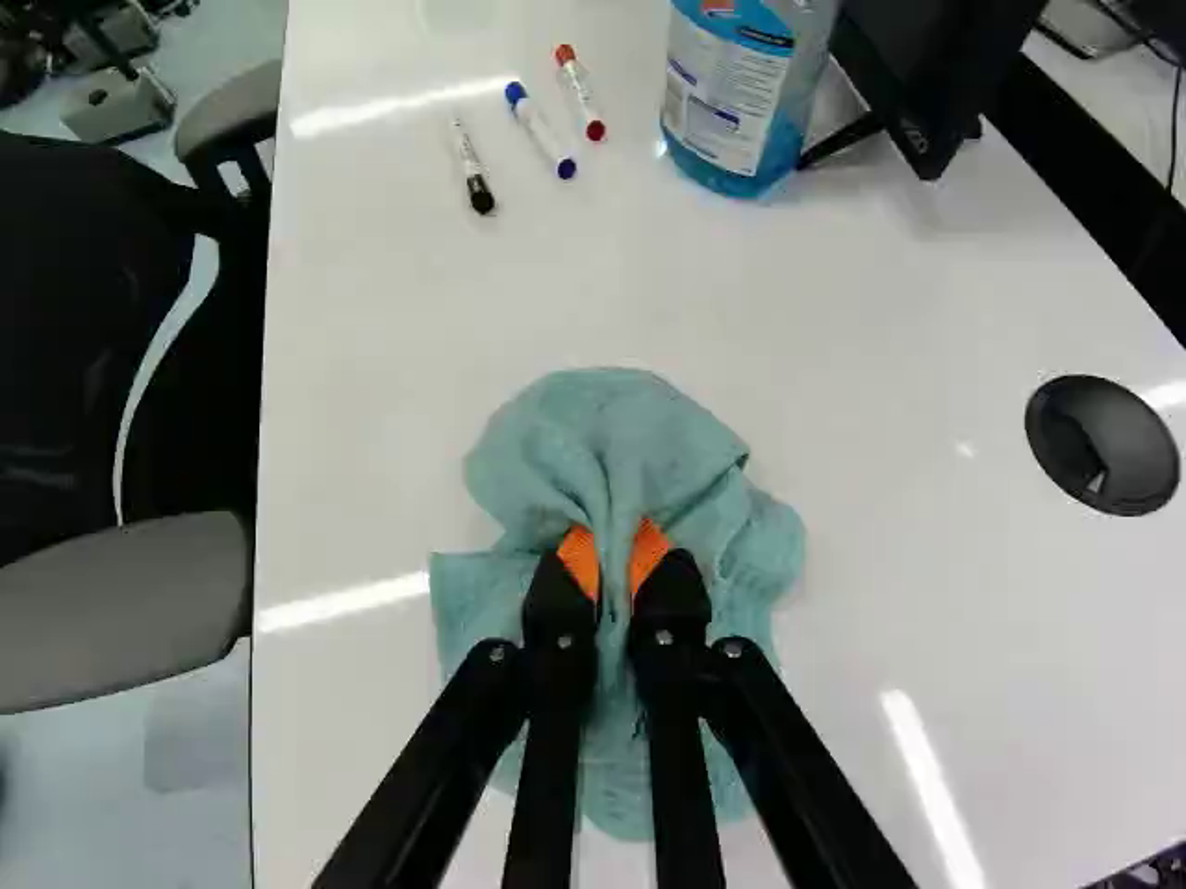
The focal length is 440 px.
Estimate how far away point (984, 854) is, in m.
0.189
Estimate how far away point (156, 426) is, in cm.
52.9
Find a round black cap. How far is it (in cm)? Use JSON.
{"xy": [1101, 445], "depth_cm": 25.2}
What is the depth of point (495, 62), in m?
0.421
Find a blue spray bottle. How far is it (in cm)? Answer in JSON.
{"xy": [738, 93], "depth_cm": 27.6}
